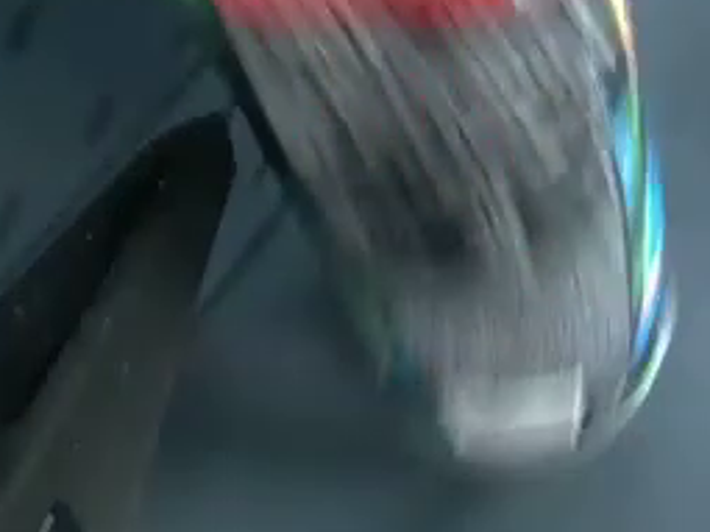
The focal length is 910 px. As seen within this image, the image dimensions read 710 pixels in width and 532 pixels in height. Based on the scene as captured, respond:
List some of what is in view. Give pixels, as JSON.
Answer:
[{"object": "back can", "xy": [458, 26]}]

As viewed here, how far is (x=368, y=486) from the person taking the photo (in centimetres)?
20.0

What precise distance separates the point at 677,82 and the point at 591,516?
0.12 m

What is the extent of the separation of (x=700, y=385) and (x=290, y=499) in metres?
0.09

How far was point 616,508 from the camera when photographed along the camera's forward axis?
0.617ft

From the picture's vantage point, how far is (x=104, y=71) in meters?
0.17

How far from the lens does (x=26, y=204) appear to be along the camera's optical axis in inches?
6.85

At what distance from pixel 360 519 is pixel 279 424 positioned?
0.094 feet

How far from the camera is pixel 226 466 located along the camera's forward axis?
208mm

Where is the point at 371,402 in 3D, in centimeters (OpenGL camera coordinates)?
(0.5, -3.0, -21.0)

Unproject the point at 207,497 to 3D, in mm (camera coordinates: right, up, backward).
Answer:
(-30, -49, -206)

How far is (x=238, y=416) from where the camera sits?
21.3cm

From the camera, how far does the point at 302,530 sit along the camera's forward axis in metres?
0.20

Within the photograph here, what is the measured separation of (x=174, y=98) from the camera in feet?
0.62
